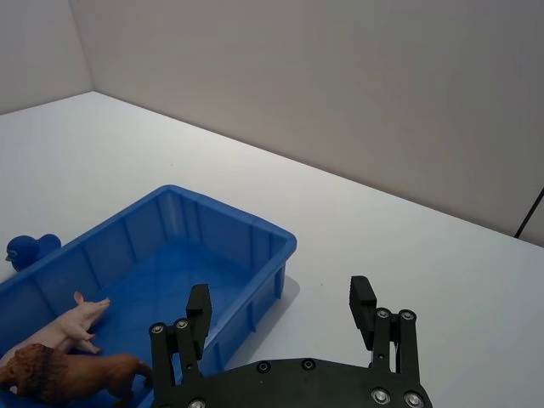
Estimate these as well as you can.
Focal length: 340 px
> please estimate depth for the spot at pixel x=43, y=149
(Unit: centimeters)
approx. 61.2cm
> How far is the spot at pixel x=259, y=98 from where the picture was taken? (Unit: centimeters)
approx. 58.3cm
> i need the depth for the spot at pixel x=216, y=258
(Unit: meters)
approx. 0.390m
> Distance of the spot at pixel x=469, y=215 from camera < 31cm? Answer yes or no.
no
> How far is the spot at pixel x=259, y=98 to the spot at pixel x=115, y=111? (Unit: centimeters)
approx. 37.7cm
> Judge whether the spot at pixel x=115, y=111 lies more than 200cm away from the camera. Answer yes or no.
no
